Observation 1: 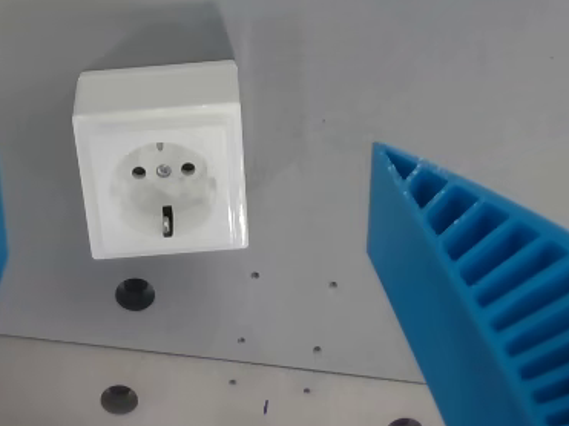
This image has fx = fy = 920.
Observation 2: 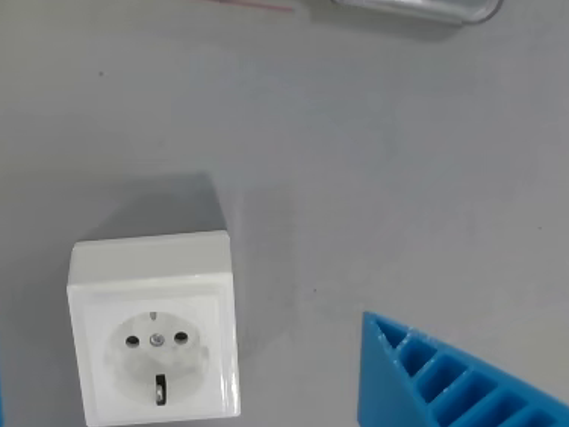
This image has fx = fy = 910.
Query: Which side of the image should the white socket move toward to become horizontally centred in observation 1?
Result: right
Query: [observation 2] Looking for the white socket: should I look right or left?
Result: left
